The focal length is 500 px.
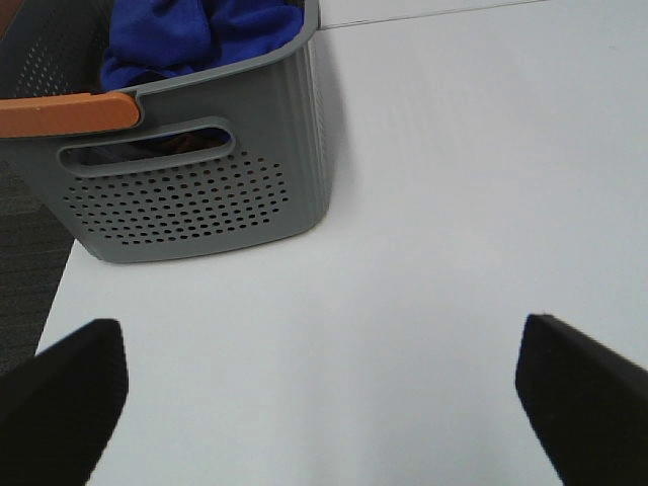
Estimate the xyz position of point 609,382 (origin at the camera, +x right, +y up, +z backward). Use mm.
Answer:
(50, -28, -89)

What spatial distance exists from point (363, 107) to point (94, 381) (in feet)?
1.66

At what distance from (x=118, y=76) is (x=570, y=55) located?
1.658ft

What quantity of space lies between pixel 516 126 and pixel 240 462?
1.346 ft

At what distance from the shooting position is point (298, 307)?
415 mm

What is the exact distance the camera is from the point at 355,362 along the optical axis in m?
0.38

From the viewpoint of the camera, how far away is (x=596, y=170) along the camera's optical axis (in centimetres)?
47.3

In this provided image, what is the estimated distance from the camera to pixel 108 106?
0.31 meters

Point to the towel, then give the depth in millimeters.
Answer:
[167, 34], 521 millimeters

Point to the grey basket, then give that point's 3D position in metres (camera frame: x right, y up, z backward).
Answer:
[204, 193], at (-0.093, 0.021, -0.392)

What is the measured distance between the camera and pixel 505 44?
619mm

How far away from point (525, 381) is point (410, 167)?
0.40 metres

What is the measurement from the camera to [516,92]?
0.56m

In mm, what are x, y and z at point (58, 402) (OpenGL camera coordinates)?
(-48, -33, -91)

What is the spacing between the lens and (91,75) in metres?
0.58

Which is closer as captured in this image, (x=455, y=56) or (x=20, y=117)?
(x=20, y=117)

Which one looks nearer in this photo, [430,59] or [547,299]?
[547,299]

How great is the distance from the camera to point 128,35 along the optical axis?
1.686 ft

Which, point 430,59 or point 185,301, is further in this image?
point 430,59
